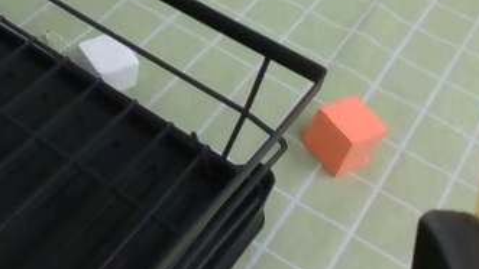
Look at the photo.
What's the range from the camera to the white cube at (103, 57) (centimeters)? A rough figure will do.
About 61 centimeters from the camera.
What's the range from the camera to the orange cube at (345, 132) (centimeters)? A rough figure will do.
About 60 centimeters from the camera.
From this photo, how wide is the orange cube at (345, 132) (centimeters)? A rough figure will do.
Approximately 5 centimeters.
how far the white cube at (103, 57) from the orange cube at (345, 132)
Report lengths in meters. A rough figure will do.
The distance is about 0.17 meters.
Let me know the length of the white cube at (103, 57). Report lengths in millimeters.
I'd say 47 millimeters.
